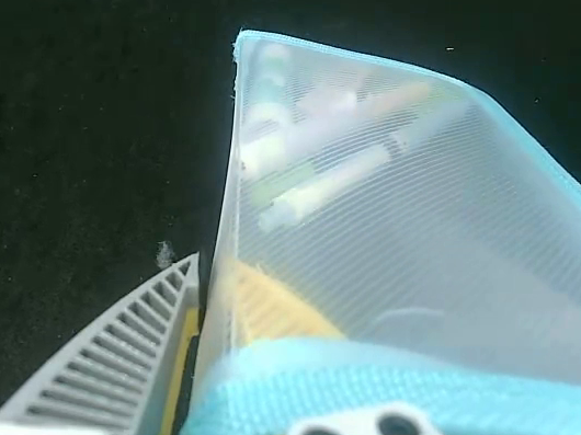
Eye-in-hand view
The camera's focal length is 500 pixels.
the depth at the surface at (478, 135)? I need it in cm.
27.3 centimetres

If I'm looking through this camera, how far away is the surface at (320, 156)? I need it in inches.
9.9 inches

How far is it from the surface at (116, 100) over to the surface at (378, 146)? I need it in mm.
134 millimetres

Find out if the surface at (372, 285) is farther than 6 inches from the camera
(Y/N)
Y

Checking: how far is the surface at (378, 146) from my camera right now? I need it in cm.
26.1 centimetres

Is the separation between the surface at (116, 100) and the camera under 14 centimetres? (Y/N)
N

